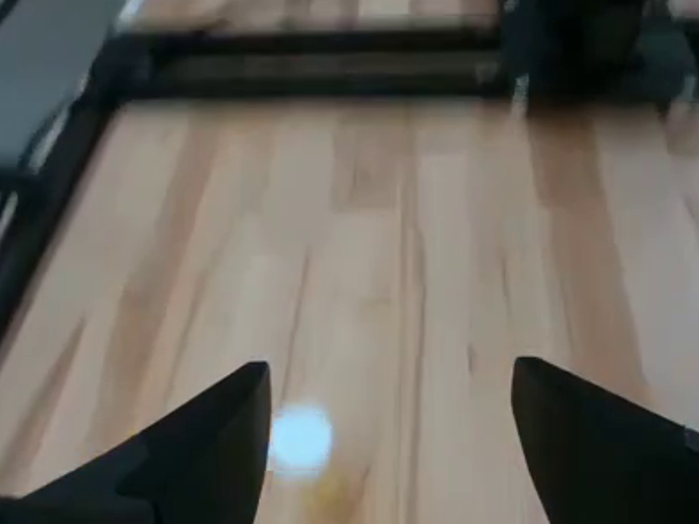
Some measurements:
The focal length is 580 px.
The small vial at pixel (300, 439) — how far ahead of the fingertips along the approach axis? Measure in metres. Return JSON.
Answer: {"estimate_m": 0.15}
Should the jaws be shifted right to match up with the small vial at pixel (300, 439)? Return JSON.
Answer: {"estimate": false}
